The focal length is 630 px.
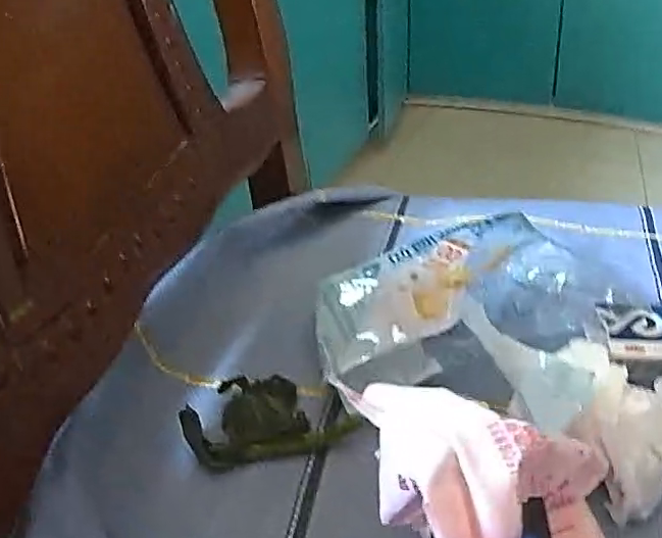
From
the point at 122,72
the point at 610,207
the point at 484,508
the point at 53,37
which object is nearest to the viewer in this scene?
the point at 484,508

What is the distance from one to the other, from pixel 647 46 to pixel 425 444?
1747 millimetres

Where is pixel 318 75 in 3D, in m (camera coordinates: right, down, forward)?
(-0.037, -0.380, 1.199)

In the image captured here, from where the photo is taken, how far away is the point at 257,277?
36.6 centimetres

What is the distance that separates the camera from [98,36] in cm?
23.9

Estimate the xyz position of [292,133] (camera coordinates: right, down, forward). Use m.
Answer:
(-0.028, -0.089, 0.409)

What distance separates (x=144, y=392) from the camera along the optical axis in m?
0.28

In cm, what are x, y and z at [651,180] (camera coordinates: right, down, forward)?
(76.2, -23.7, 137.5)

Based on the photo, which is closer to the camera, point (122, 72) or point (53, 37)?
point (53, 37)

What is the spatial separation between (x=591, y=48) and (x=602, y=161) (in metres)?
0.36

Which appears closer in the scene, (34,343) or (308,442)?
(34,343)

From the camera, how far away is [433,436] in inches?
4.04

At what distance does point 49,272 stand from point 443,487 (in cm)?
16.6

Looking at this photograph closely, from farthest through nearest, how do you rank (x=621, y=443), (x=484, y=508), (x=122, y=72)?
1. (x=122, y=72)
2. (x=621, y=443)
3. (x=484, y=508)

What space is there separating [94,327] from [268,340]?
11.7 centimetres

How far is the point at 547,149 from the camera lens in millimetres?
1541

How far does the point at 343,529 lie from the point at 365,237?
0.21m

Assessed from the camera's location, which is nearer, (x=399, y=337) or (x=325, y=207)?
(x=399, y=337)

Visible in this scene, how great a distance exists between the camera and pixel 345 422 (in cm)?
26.4

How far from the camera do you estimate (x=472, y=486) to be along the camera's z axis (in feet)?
0.32

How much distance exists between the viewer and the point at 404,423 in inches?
4.32

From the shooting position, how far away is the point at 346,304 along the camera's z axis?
0.973 ft
